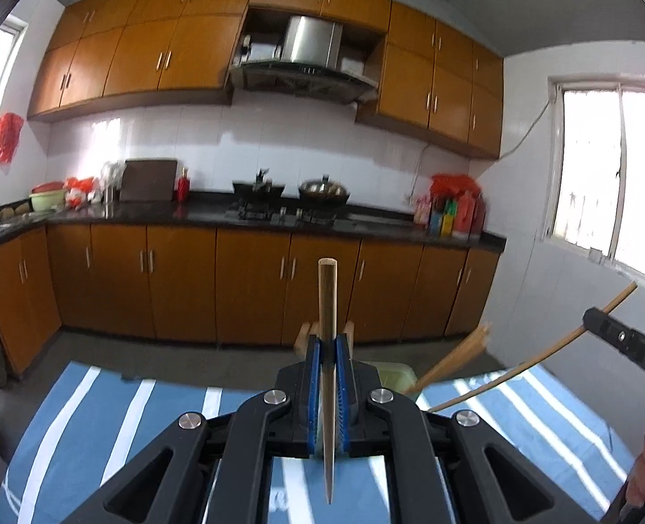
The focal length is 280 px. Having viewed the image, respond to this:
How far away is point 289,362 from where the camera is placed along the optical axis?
150.8cm

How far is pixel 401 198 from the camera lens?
2.066m

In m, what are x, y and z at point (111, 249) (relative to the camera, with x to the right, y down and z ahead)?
(-1.118, -0.077, 1.147)

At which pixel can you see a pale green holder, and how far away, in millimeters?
(396, 371), 354 millimeters

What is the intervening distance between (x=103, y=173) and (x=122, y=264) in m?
0.777

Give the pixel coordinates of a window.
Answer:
(620, 179)

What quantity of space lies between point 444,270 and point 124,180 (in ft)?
7.377

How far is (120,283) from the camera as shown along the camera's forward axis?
3.977 feet

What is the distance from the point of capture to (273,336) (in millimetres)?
1538

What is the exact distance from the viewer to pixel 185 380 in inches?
46.62

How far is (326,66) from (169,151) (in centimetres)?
115.3

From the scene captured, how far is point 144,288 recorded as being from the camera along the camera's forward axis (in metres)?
1.259

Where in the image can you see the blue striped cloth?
[106,411]

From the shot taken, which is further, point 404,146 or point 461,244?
point 404,146

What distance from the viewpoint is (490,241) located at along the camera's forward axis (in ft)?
6.113

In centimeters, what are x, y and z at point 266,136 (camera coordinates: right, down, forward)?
(-38.1, -85.2, 170.9)

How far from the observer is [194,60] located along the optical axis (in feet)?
3.680

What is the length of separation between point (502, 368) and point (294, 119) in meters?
2.311

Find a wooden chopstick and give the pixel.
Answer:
[328,296]

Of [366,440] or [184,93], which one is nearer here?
[366,440]

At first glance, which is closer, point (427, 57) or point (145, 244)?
point (145, 244)
